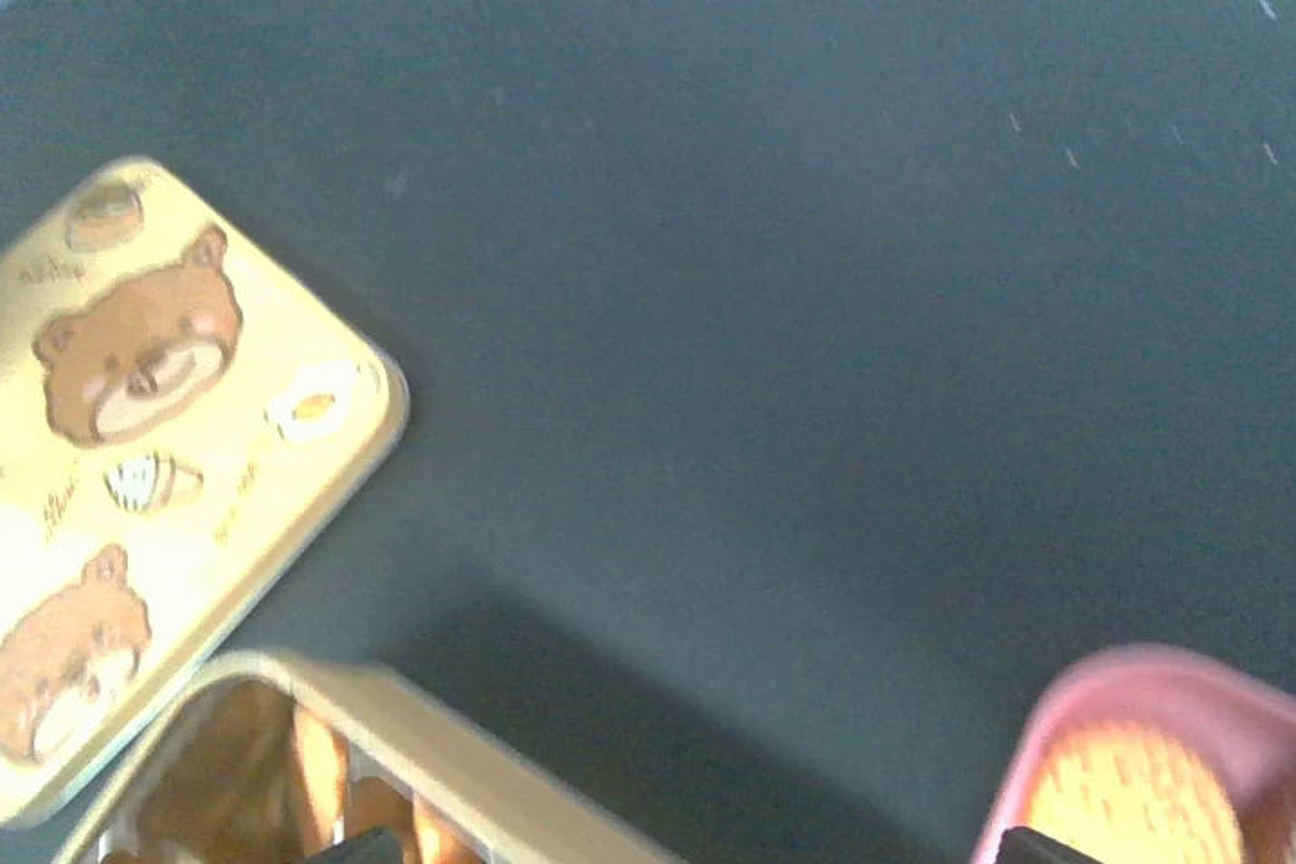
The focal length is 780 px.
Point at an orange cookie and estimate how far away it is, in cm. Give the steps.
Location: (1129, 800)
Opposite edges: (1032, 793), (1224, 793)
Apparent size = 1224 - 1032 = 192 px
Real size ≈ 4.3 cm
Depth = focal length · real size / apparent size = 780 · 4.3 / 192 = 17.5 cm
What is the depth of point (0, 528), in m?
0.26
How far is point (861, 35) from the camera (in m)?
0.29
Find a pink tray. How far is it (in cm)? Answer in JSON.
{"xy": [1257, 729], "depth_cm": 18.8}
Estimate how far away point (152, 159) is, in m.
0.32
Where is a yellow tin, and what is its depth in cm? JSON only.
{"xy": [170, 409], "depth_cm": 26.6}
